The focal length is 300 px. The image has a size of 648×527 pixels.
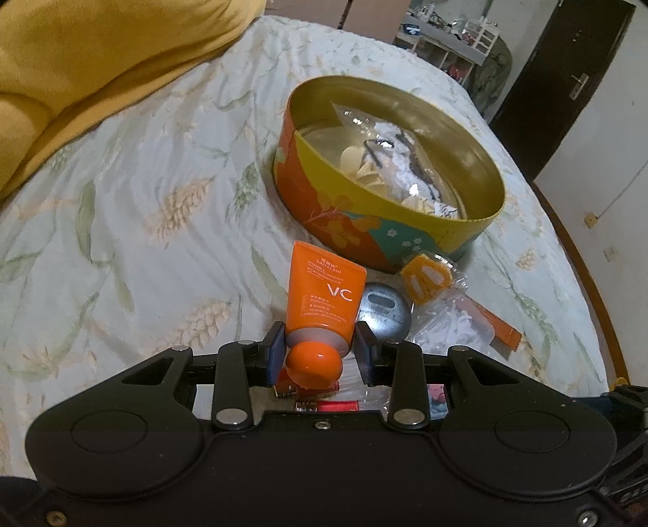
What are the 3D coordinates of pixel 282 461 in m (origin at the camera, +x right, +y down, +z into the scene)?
(-0.007, 0.038, 0.046)

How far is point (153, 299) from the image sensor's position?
0.208 meters

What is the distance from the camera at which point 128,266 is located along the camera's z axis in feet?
0.700

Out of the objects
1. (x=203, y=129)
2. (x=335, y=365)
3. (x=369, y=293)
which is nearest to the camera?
(x=335, y=365)

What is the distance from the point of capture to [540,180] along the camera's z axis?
6.604ft

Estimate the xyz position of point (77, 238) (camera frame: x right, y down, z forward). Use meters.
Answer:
(-0.224, -0.015, 0.209)

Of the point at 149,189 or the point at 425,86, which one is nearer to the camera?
the point at 149,189

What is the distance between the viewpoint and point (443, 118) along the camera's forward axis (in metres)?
0.411

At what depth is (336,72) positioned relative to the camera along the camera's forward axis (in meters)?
0.575

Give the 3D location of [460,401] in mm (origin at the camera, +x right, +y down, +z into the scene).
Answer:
(37, 39, 67)

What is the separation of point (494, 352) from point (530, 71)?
3.166 m

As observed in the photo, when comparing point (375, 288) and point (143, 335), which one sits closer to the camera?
point (143, 335)

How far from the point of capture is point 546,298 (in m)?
0.346

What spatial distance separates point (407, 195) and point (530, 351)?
23.7 centimetres

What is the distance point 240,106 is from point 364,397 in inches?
15.87

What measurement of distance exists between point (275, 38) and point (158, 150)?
1.731 feet

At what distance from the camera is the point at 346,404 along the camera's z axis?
0.197 metres

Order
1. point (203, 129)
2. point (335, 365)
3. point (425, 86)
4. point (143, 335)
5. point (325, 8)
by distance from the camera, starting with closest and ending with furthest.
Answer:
point (335, 365)
point (143, 335)
point (203, 129)
point (425, 86)
point (325, 8)

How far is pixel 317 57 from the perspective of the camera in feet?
1.940

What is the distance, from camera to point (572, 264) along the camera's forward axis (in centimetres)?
163.0

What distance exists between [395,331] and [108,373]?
228mm

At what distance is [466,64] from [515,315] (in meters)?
2.840

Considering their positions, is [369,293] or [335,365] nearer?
[335,365]
